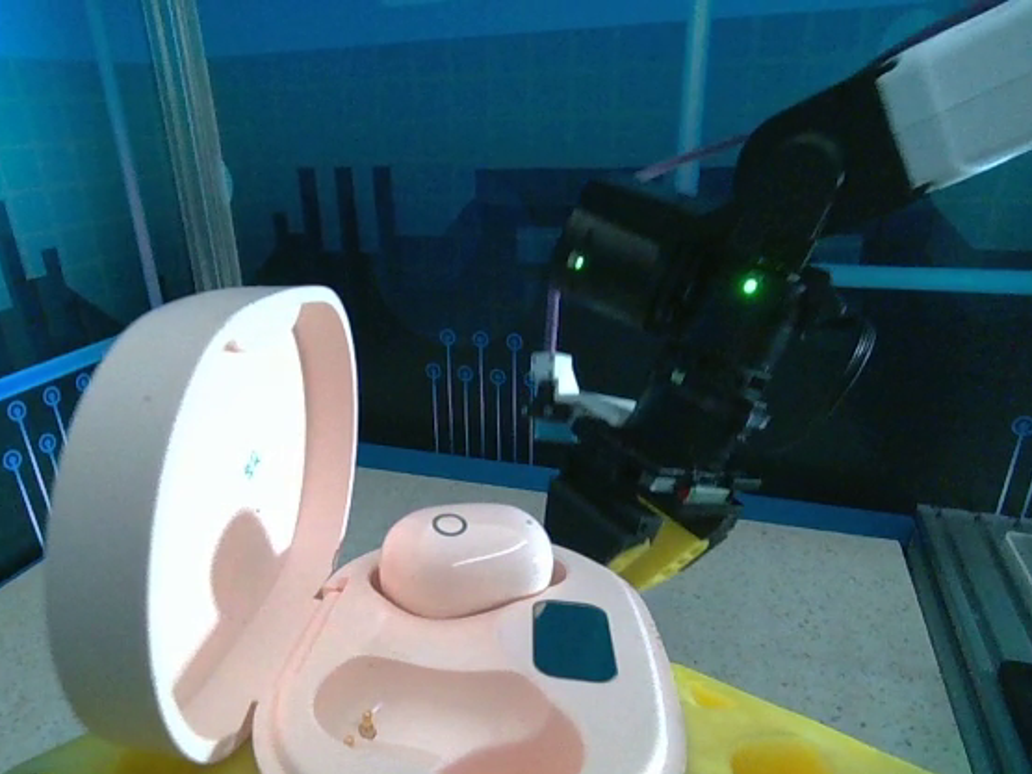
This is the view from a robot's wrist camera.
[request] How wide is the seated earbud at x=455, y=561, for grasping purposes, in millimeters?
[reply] 20 mm.
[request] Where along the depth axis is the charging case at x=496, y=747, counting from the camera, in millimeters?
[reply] 66 mm.
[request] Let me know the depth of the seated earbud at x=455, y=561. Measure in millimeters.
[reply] 82 mm.
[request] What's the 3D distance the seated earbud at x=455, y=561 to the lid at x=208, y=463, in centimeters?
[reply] 2.9 cm.
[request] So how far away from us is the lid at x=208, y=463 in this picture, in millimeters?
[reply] 74 mm.
